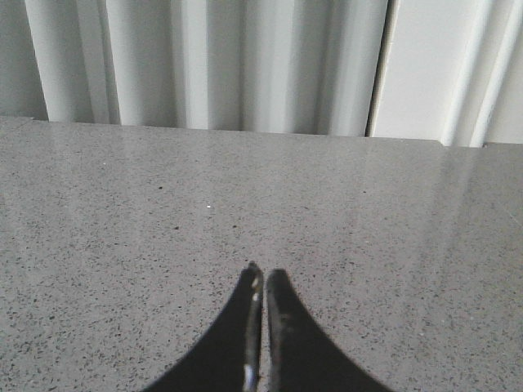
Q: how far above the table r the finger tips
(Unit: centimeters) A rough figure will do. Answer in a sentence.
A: The tips are 15 cm up.
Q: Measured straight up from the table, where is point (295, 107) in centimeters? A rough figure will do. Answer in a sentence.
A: It's 4 cm up.
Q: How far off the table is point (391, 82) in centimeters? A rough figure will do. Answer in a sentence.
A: It's 9 cm up.
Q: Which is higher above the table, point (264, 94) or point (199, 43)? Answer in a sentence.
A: Point (199, 43) is higher.
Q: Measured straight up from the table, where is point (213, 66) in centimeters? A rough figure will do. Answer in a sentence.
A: Its height is 10 cm.
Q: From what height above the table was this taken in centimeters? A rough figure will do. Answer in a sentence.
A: It's 24 cm up.
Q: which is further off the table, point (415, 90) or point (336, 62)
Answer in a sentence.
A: It's point (336, 62).
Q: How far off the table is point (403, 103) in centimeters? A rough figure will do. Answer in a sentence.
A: Its height is 6 cm.
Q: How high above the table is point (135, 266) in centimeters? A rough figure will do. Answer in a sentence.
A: Its height is 0 cm.
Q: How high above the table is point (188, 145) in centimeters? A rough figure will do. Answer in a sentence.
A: It's 0 cm up.
